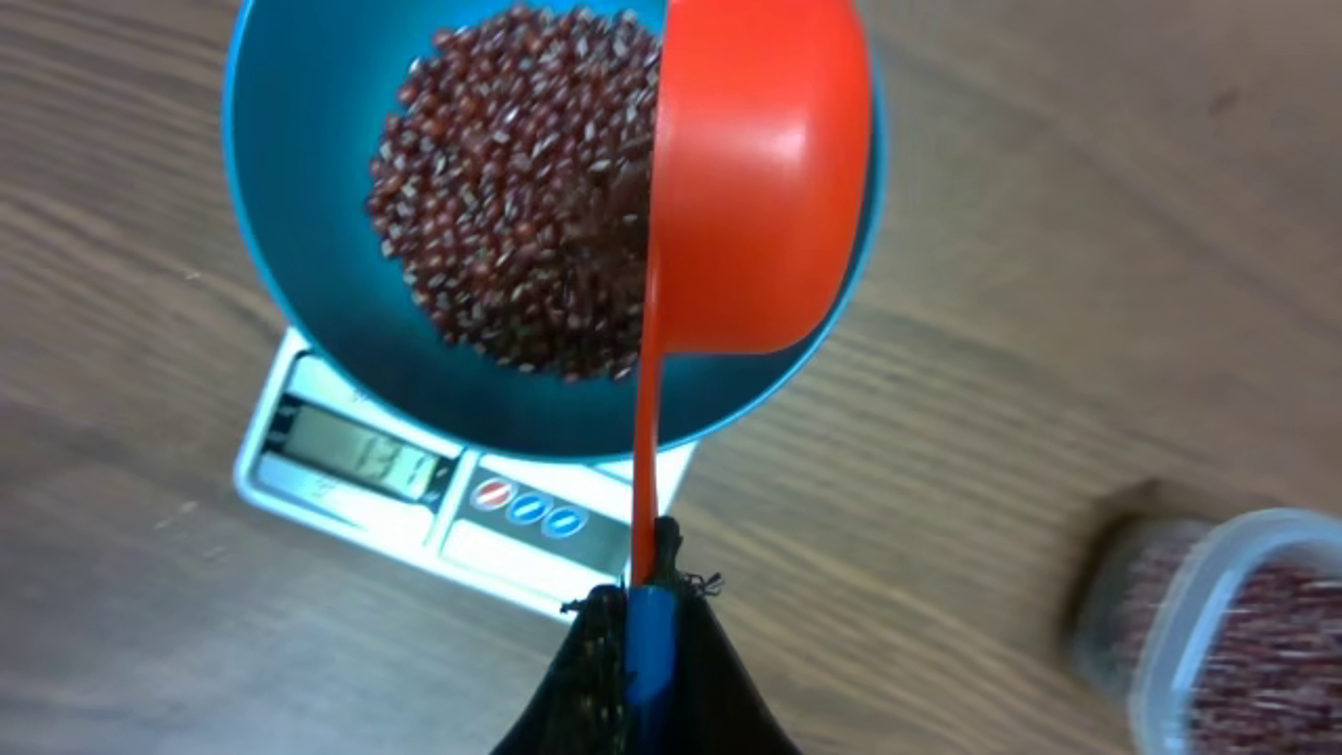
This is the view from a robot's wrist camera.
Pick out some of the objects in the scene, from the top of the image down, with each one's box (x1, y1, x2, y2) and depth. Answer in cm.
1. blue bowl: [222, 0, 887, 463], 18.5 cm
2. white kitchen scale: [235, 329, 696, 621], 24.7 cm
3. clear plastic container: [1074, 510, 1342, 755], 24.0 cm

